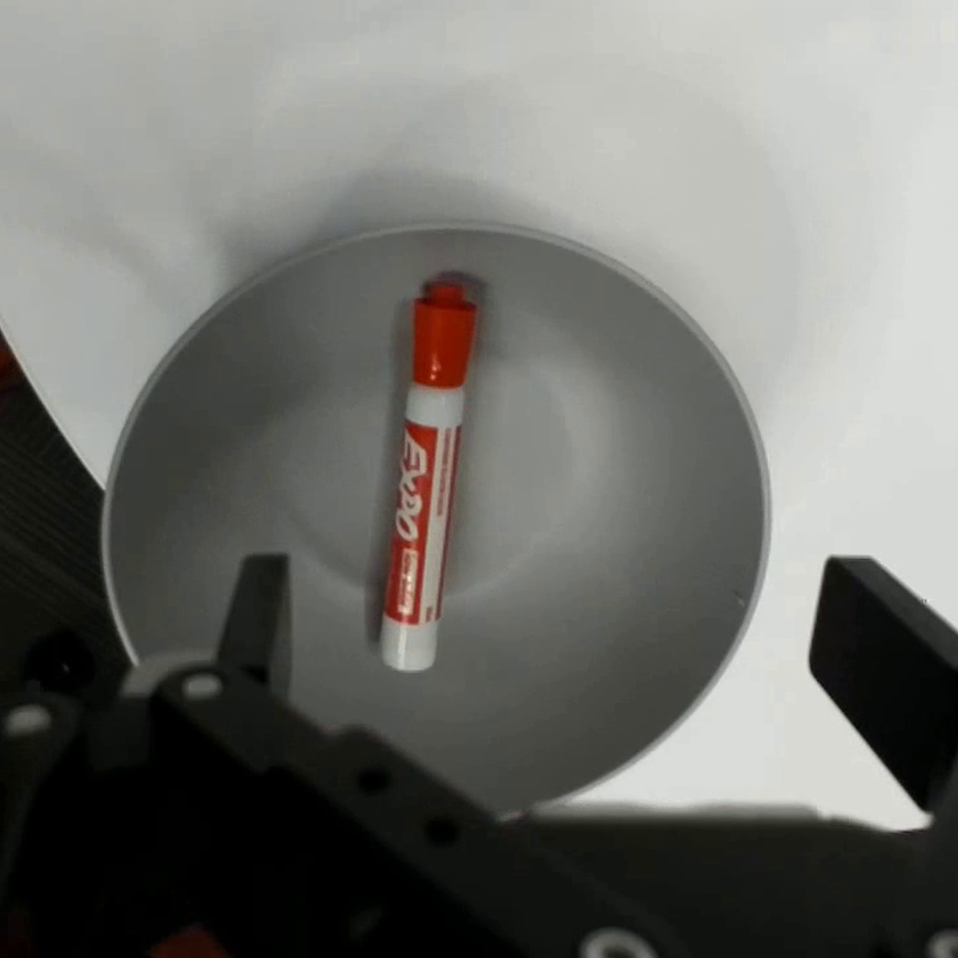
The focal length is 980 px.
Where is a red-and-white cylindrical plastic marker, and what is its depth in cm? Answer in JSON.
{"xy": [445, 314], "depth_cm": 26.9}
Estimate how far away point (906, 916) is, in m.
0.073
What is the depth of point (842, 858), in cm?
9.0
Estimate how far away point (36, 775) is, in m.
0.098
